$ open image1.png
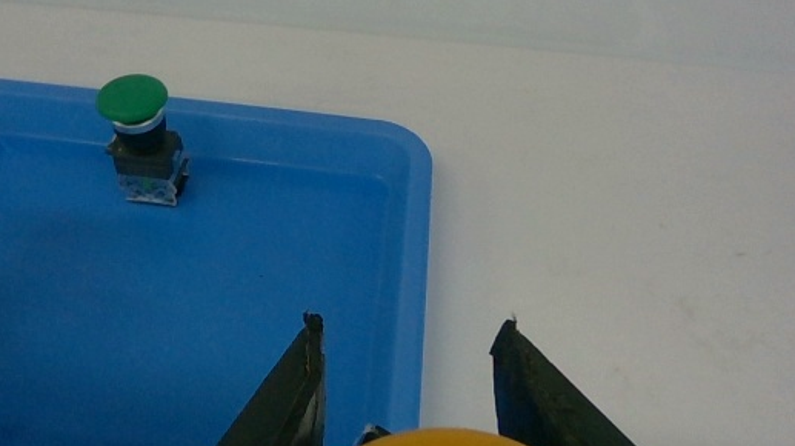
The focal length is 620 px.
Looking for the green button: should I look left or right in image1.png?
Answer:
left
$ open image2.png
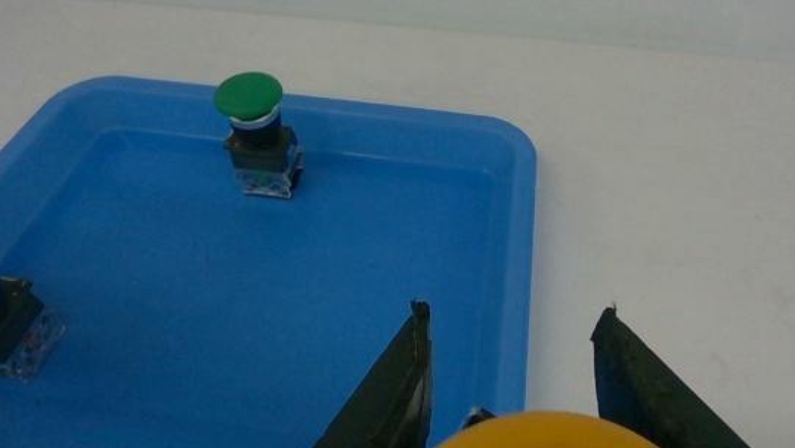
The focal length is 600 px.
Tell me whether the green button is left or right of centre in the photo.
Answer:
left
